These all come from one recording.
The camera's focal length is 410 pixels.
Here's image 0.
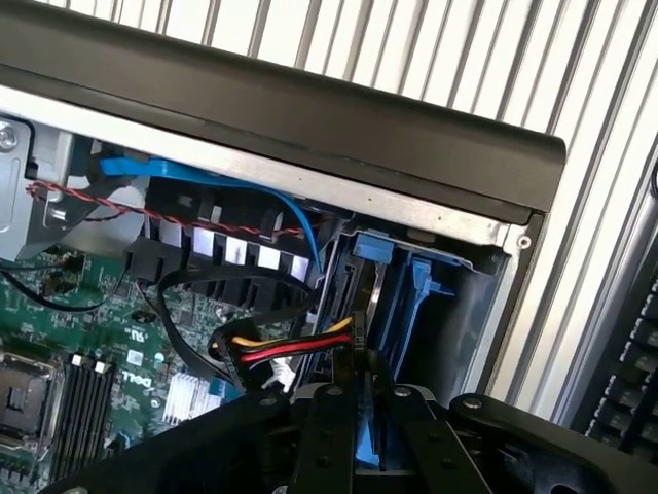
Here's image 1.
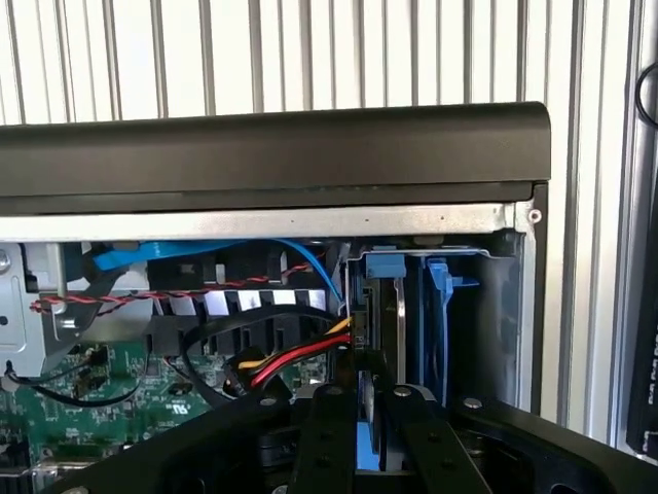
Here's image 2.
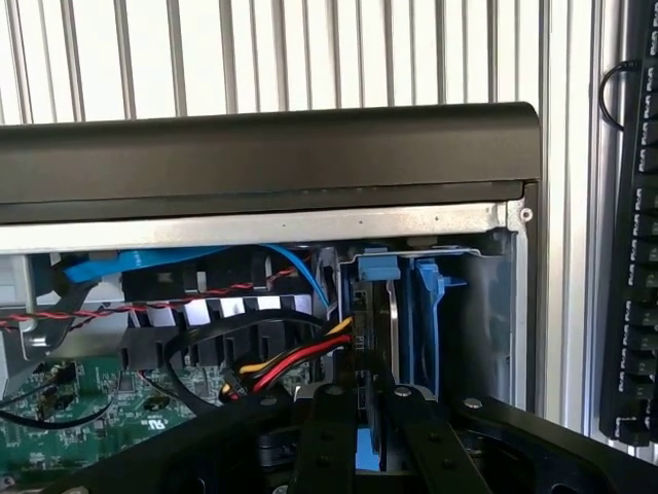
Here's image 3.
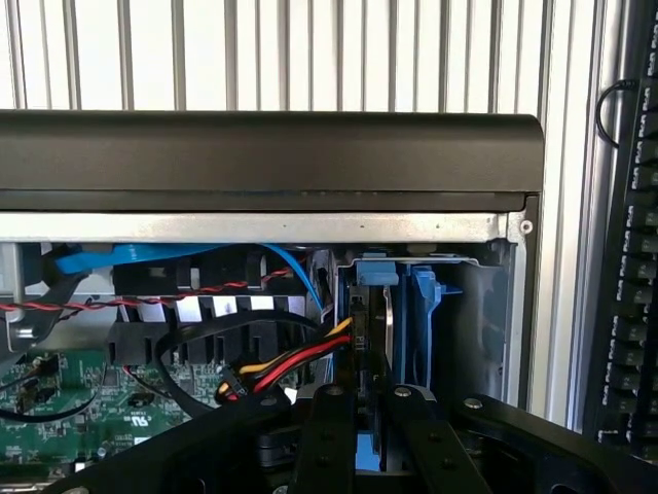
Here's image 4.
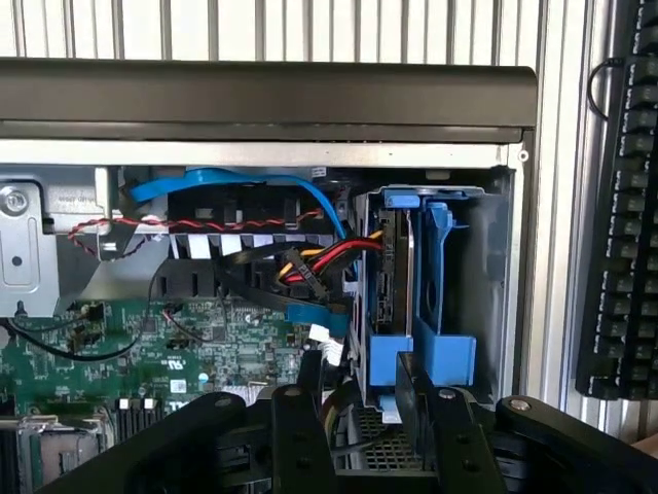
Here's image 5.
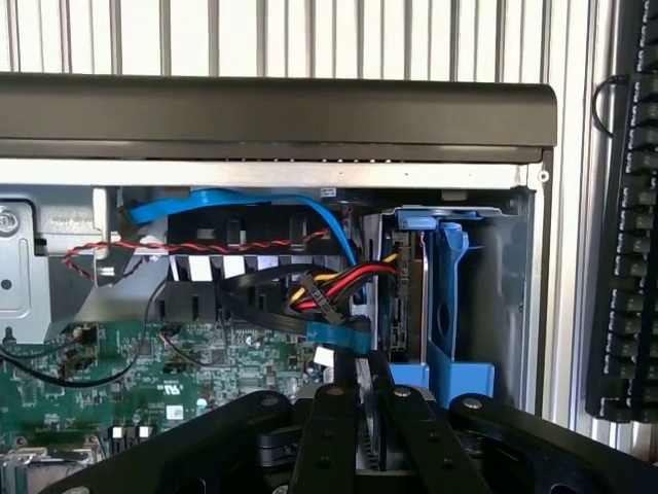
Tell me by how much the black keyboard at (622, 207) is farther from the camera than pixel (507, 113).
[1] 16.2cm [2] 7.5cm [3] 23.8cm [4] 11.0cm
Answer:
1
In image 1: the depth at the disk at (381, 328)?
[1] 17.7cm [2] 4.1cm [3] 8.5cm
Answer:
1
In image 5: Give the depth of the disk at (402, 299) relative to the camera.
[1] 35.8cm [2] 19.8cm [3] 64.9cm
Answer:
2
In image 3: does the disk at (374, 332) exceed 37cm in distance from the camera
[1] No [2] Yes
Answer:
1
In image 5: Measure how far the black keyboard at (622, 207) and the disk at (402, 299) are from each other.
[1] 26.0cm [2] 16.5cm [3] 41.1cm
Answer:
1
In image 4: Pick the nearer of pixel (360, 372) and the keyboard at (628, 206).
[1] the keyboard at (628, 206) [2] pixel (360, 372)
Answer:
2
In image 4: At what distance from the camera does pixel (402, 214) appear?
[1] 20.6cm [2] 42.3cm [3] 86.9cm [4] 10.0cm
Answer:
1
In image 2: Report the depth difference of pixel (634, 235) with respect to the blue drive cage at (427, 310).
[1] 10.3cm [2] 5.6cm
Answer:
1
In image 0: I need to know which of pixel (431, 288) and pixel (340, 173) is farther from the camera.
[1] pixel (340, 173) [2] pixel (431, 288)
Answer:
2
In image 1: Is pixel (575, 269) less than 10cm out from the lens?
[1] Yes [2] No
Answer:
2
